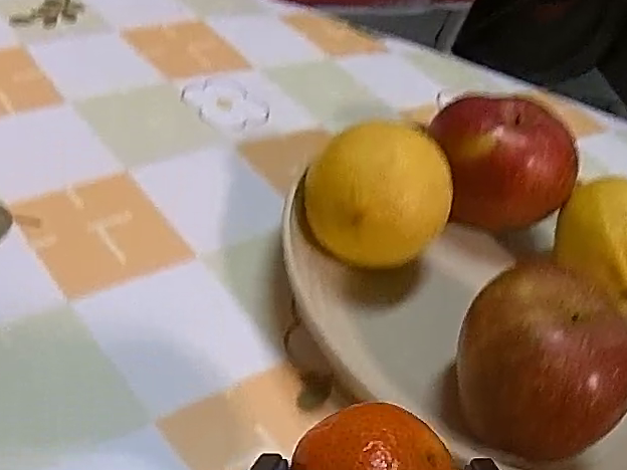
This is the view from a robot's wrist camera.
need width of the round yellow citrus seen at (378, 195)
Answer: 5.8 cm
Order the exercise bike seen at (563, 4) and the plate seen at (384, 326) by distance to the camera: which is closest?
Answer: The plate
the depth at the red apple seen at (512, 154)?
Answer: 30.8 cm
